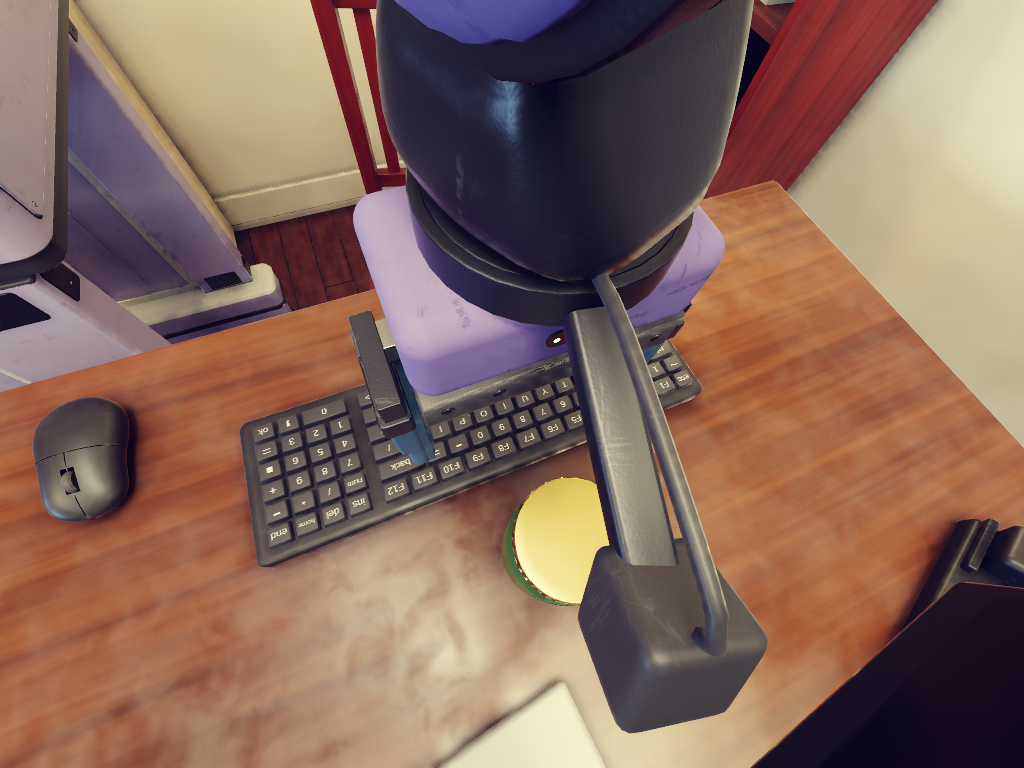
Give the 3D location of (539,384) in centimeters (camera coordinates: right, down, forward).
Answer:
(1.0, 0.0, 14.5)

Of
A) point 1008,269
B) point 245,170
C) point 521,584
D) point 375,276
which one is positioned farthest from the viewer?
point 245,170

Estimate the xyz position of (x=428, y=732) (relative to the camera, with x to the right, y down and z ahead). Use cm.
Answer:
(-6.3, 26.1, 31.1)

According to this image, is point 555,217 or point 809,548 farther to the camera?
point 809,548

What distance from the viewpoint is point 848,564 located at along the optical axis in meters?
0.39

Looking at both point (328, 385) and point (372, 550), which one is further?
point (328, 385)

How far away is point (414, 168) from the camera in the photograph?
0.08 metres

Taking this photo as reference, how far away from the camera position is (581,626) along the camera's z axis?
3.49 inches

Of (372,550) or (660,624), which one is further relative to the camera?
(372,550)

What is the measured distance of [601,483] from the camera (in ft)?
0.27

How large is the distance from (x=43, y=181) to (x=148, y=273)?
2.473 feet

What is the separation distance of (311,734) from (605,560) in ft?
1.18

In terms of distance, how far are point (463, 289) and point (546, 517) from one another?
205 millimetres

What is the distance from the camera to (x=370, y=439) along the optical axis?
0.38m

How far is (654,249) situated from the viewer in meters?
0.09

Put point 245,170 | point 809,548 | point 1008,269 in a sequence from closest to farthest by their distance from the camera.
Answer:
1. point 809,548
2. point 1008,269
3. point 245,170

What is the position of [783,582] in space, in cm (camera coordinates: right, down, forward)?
(24.5, 17.9, 37.4)

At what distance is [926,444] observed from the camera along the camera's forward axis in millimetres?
444

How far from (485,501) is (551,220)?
13.68 inches

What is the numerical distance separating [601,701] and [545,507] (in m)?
0.19

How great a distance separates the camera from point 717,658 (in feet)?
0.22

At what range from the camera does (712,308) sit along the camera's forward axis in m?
0.50

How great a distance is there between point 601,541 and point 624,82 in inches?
9.85
